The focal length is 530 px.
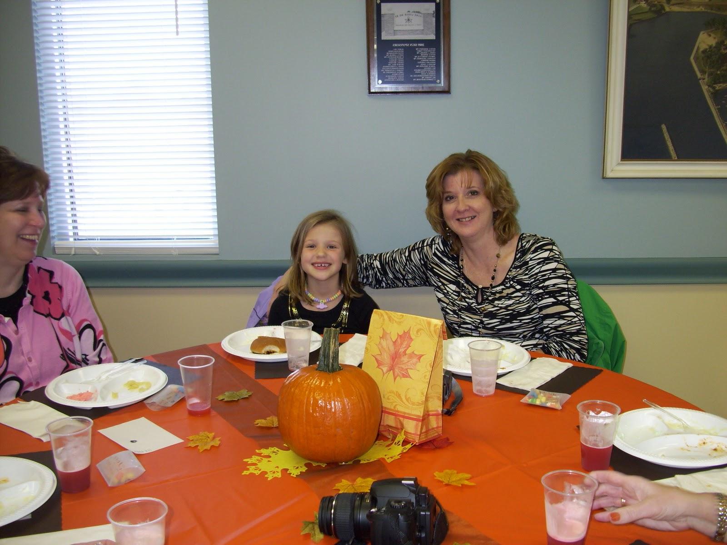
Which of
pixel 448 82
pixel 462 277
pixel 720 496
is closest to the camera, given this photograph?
pixel 720 496

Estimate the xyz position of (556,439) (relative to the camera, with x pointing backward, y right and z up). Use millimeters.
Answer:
(-1149, 421, -363)

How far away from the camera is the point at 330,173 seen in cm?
276

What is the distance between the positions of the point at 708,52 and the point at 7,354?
3.26 metres

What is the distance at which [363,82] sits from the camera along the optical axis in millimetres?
2686

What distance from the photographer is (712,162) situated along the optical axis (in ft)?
8.66

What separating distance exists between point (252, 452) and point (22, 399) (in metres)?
0.71

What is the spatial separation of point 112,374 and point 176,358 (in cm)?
24

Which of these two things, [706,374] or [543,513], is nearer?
[543,513]

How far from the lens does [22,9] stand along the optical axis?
270cm

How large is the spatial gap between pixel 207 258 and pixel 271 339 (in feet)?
4.26

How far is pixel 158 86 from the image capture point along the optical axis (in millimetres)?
2797

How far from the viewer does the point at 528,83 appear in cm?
266

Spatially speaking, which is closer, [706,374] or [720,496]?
[720,496]

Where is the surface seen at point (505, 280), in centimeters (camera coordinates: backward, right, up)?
(-210, 57, -3)

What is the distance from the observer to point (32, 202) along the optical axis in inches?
72.3

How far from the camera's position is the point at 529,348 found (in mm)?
2018

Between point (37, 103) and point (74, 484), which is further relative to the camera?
point (37, 103)

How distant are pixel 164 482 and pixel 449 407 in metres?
0.66

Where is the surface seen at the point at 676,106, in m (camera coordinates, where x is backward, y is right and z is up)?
(-2.60, 1.54, 0.82)

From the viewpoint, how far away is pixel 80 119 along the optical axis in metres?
2.84

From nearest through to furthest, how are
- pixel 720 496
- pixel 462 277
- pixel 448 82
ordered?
pixel 720 496 < pixel 462 277 < pixel 448 82

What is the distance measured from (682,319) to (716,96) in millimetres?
1139
